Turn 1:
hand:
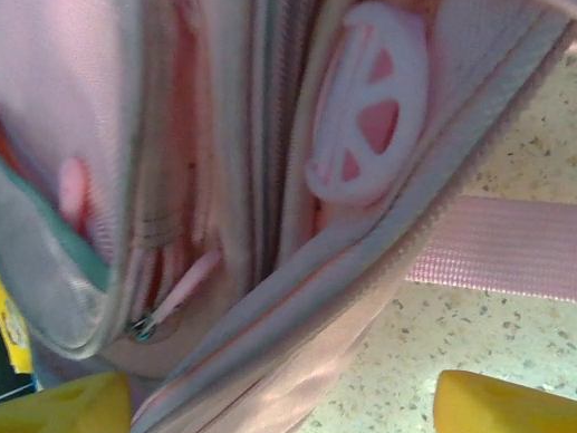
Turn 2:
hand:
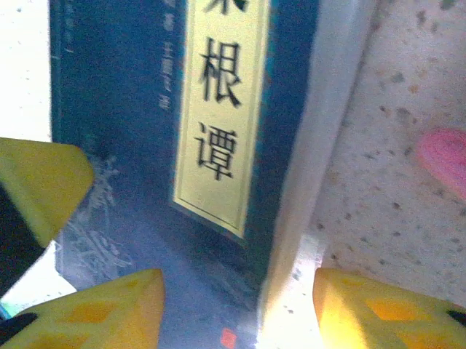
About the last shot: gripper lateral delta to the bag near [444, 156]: right: 5 centimeters
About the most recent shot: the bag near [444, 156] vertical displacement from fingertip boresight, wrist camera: up: 5 centimeters
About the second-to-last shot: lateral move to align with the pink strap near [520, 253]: right: 7 centimeters
